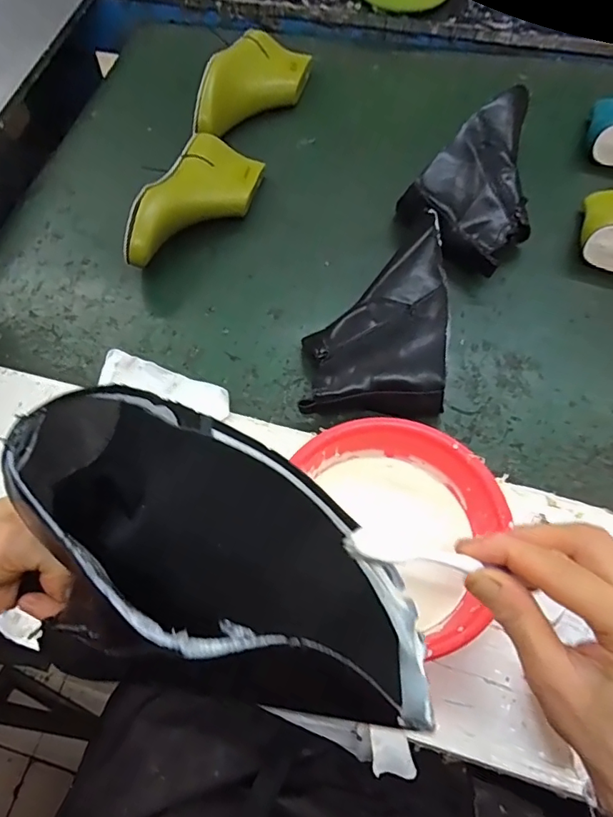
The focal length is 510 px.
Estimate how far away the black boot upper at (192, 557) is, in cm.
23.5
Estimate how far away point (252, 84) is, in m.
0.694
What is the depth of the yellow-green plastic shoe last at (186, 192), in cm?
64.6
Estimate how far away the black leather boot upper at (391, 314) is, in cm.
54.9
